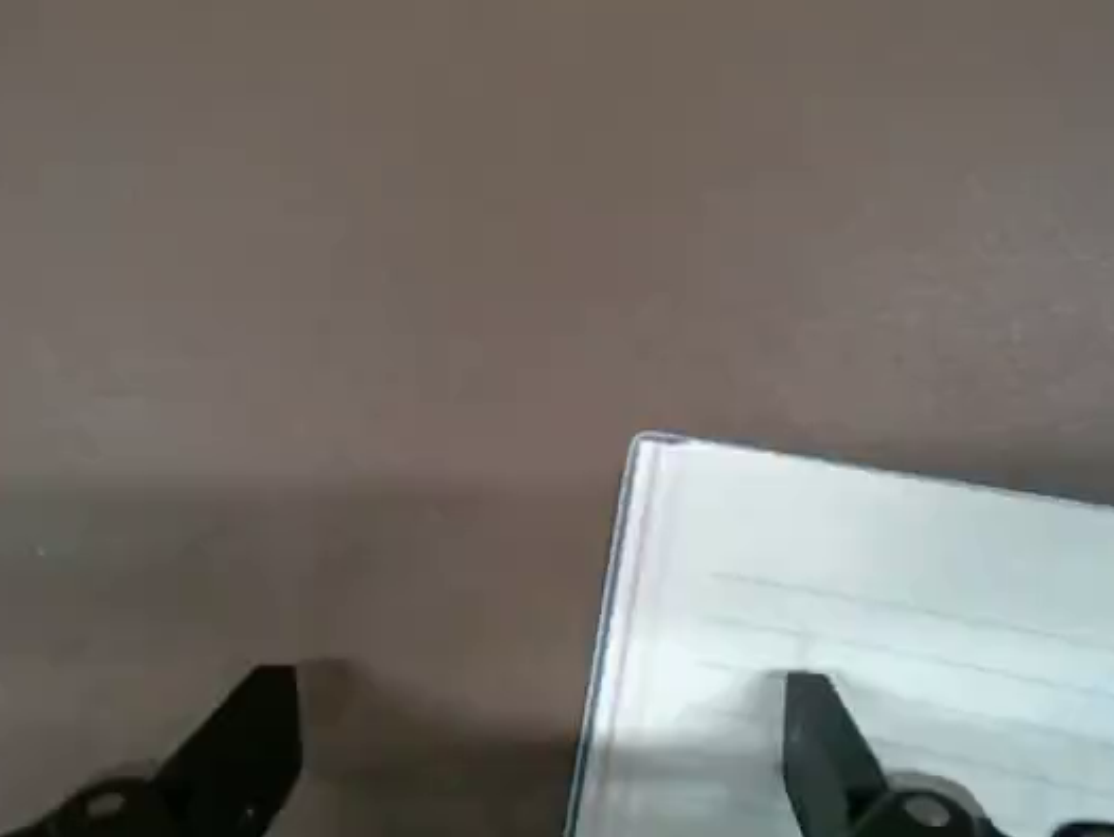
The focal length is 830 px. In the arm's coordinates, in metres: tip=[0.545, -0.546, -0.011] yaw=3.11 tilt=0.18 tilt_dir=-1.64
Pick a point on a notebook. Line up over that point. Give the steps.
Notebook: pixel (1053, 655)
Where the gripper would land: (544, 680)
Gap right in the picture: about 0.089 m
Gap up in the picture: about 0.009 m
Picture right, in the arm's axes = (cos(yaw), sin(yaw)) = (cos(3.11), sin(3.11)) = (-1.000, 0.032)
Picture up, in the arm's axes = (-sin(yaw), cos(yaw)) = (-0.032, -1.000)
Move = gap right * picture right + gap up * picture up = 0.089 * (-1.000, 0.032) + 0.009 * (-0.032, -1.000) = (-0.089, -0.006) m
Target = tip + move = (0.545, -0.546) + (-0.089, -0.006) = (0.456, -0.552) m
Distance to move = sqrt((-0.089)^2 + (-0.006)^2) = 0.089 m
Lined up before the move (within 0.02 m)? 0.089 >= 0.02, so no
